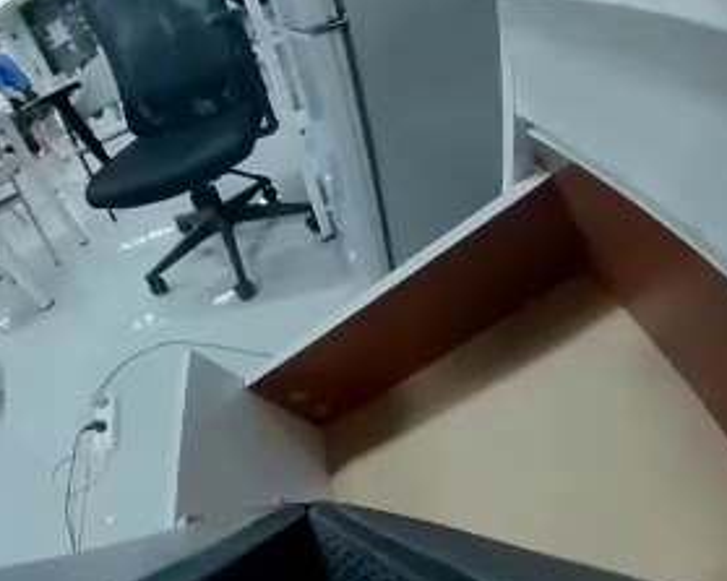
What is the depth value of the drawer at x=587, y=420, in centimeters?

about 23.8 centimeters

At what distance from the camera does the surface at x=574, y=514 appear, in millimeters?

about 211 millimeters

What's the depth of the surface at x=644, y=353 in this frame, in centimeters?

about 23.9 centimeters

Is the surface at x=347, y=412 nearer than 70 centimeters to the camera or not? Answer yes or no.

yes

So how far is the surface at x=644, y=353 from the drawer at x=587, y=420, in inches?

about 2.4 inches

